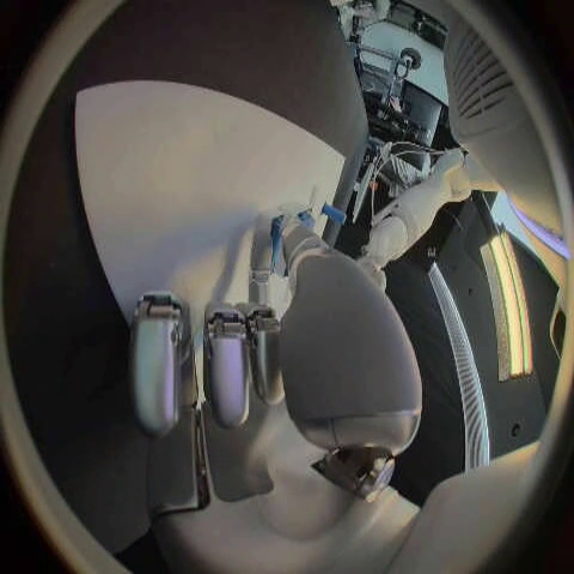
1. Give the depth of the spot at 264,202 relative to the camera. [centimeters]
It's about 13.0 centimeters away.
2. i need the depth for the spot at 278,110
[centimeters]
Maybe 9.2 centimeters.
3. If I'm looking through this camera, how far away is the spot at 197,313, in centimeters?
It's roughly 11.2 centimeters from the lens.
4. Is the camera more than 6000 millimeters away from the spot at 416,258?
No.
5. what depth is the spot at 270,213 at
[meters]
0.143 meters, roughly.
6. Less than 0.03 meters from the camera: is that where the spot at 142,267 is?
No.
